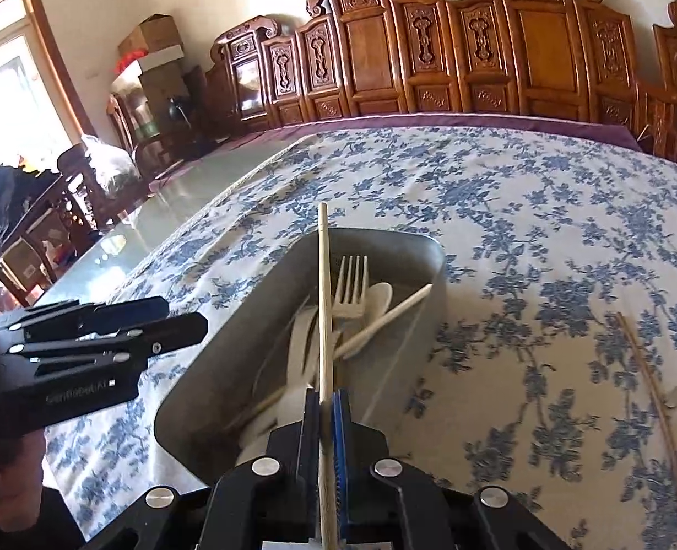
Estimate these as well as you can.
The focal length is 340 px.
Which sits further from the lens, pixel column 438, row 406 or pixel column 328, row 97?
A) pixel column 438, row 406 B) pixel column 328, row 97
B
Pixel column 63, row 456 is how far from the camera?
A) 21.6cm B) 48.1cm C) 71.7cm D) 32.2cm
A
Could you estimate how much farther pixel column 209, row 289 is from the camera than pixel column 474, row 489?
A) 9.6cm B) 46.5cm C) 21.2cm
C
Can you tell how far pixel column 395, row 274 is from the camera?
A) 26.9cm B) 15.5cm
A
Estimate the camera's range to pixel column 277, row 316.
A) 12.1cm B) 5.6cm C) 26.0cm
C
